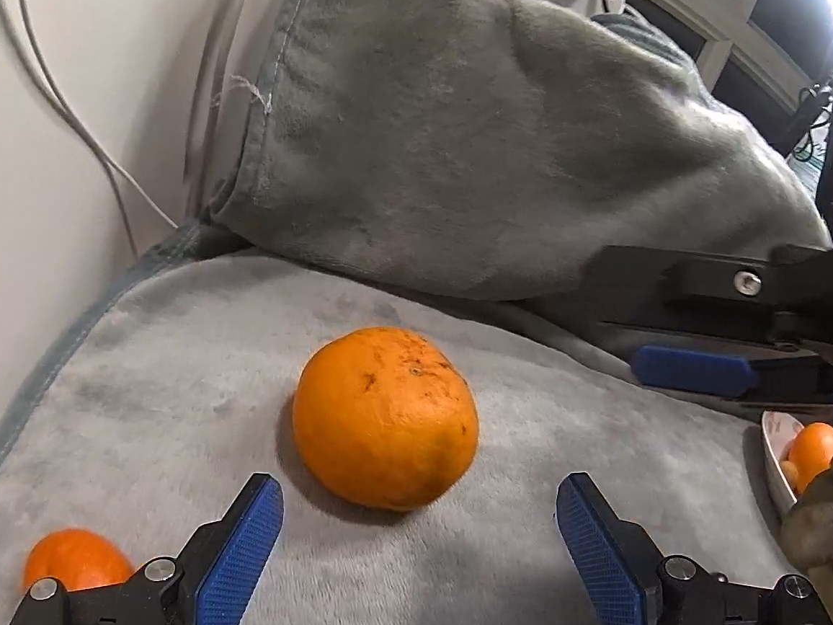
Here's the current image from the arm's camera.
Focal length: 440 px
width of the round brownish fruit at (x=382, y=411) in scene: 7 cm
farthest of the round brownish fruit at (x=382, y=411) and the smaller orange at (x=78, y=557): the round brownish fruit
